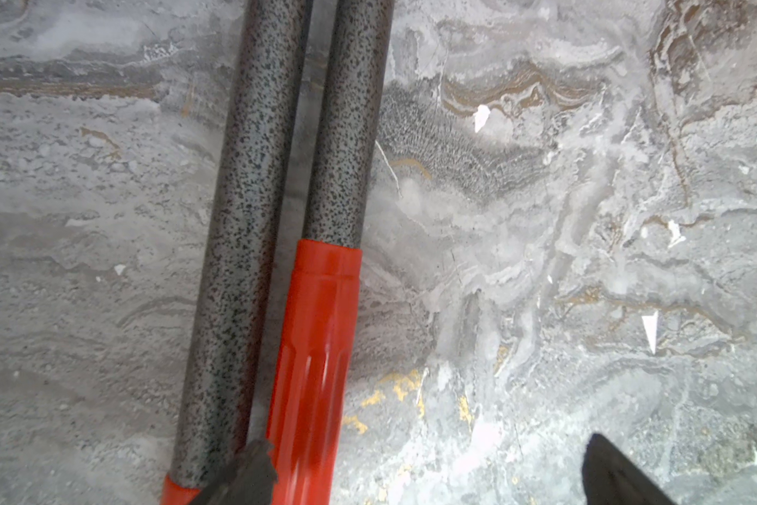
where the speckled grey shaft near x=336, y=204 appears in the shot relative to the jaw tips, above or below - above
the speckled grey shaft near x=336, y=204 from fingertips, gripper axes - left: 0.033 m / up: 0.041 m / forward: 0.060 m
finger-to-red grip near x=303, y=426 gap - 0.052 m
